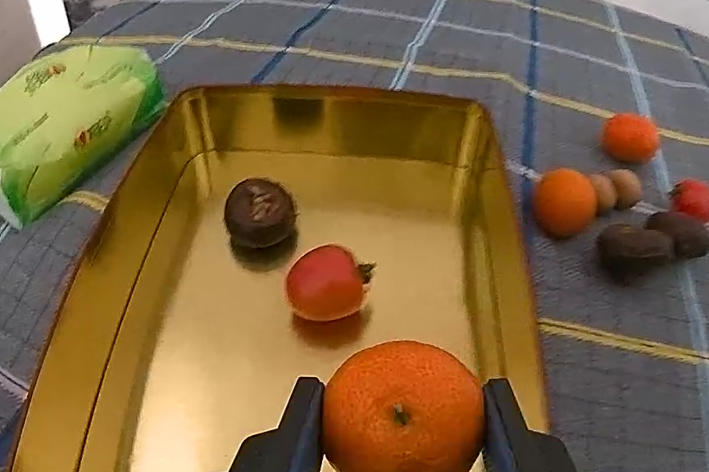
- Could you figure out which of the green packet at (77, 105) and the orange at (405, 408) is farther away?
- The green packet.
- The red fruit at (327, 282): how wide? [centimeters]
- 3.3 cm.
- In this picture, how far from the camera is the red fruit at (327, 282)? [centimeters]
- 20.6 cm.
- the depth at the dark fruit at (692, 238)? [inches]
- 9.8 in.
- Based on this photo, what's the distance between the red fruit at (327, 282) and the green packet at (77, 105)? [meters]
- 0.198 m.
